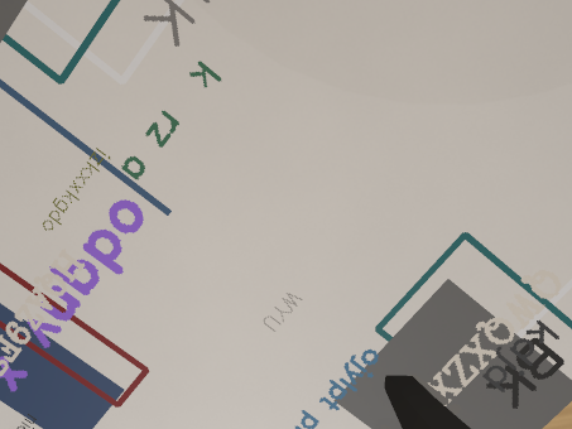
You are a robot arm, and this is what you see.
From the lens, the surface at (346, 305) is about 12.2 centimetres away.
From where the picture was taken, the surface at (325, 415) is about 12.7 centimetres away.
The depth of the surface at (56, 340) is 11.7 centimetres.
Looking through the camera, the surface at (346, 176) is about 11.6 centimetres away.
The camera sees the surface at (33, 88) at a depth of 10.5 centimetres.
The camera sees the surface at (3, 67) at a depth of 10.4 centimetres.
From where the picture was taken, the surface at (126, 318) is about 11.7 centimetres away.
